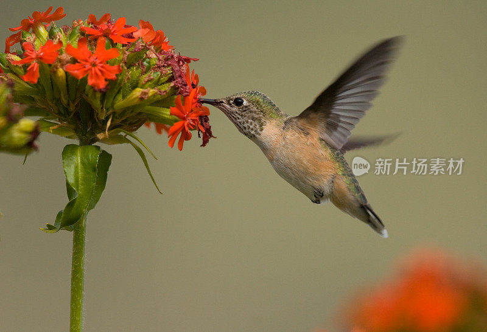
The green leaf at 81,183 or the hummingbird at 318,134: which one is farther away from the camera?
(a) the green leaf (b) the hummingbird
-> b
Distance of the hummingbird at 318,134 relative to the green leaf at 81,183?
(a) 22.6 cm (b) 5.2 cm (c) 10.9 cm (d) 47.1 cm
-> c
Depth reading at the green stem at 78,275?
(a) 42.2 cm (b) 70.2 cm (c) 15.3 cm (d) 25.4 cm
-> d
